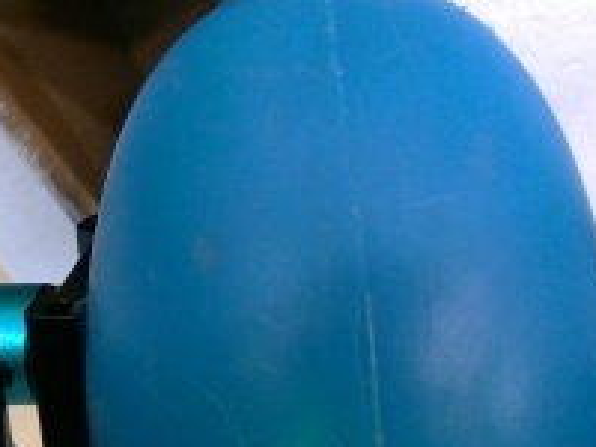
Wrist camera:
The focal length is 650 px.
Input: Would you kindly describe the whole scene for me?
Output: A large, smooth, rounded blue object fills most of the view, with a pale line down its surface and a few light scuffs. At the left edge are a black part and a shiny teal part. Behind them are brown and whitish areas.
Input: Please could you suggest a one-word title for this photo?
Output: Blue
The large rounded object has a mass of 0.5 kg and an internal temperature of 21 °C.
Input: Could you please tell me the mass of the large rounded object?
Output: The large rounded object has a mass of 0.5 kg.
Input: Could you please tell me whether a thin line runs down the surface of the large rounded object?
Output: Yes, a thin, pale line runs down its surface.
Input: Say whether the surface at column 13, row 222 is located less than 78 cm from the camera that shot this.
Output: Yes
